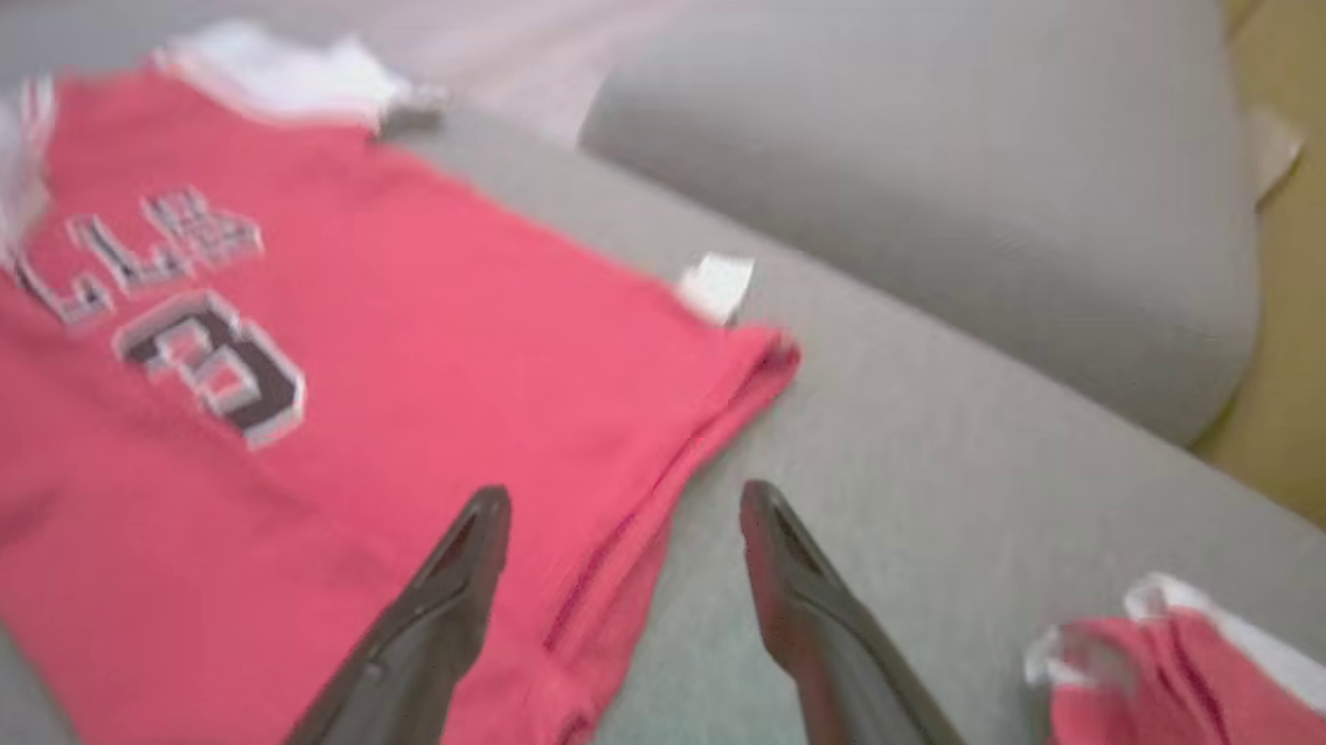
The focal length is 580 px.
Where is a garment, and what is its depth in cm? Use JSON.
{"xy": [393, 376], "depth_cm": 20.7}
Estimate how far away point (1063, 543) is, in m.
0.209
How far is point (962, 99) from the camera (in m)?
0.440
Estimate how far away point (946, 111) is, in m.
0.433
